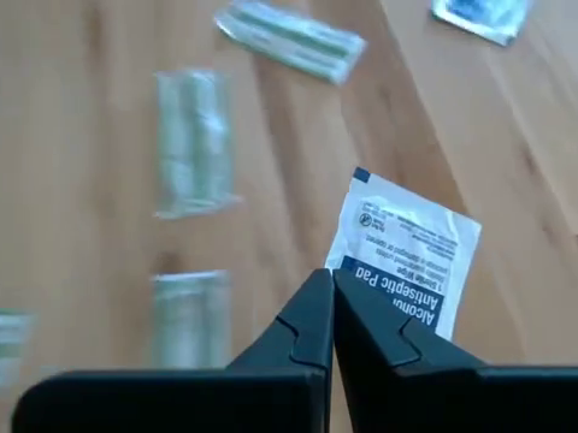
Measured from the camera, pixel (x=235, y=343) is 184 millimetres away.
The direct distance between pixel (x=437, y=342) and pixel (x=114, y=253) works out to 182 millimetres.
The real-world distance between pixel (x=235, y=343) and pixel (x=314, y=289) is approximately 107 millimetres.
As far as I can tell, pixel (x=242, y=153) is 218 millimetres from the camera.
Pixel (x=314, y=289) sits 91 millimetres from the camera.
